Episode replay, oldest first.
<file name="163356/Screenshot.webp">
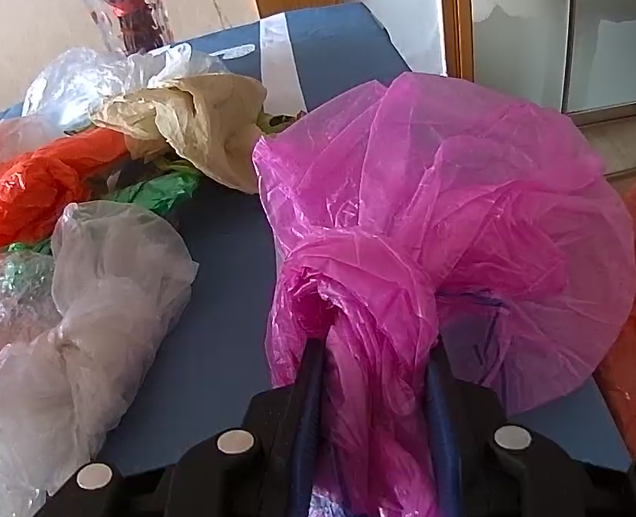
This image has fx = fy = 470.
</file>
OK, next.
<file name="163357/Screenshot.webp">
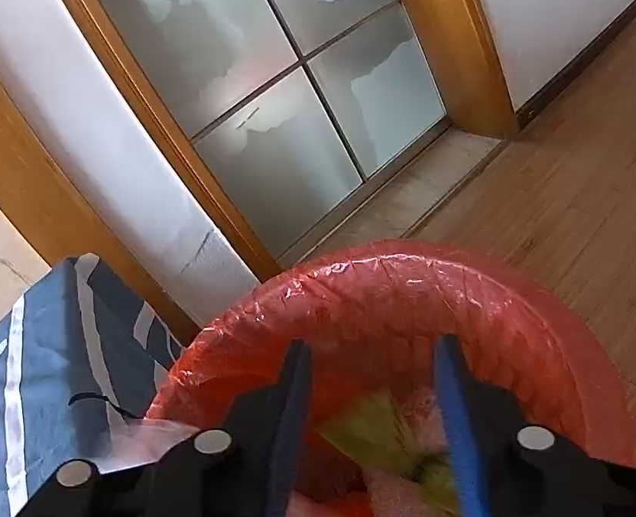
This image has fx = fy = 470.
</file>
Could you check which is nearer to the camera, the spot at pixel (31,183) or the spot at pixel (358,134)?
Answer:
spot at pixel (31,183)
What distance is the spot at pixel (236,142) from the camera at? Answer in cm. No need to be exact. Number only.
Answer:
138
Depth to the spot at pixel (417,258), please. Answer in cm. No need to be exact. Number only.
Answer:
28
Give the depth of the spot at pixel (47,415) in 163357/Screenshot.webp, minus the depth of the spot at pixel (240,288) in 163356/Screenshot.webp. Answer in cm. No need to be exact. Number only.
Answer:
14
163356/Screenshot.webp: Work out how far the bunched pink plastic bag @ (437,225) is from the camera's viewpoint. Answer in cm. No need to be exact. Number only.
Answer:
12
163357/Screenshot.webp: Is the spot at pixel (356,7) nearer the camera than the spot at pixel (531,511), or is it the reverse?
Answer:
spot at pixel (531,511)
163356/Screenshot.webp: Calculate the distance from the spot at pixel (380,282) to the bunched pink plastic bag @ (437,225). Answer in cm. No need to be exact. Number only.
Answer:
3
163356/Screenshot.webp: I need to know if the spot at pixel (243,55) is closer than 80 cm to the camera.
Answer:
yes
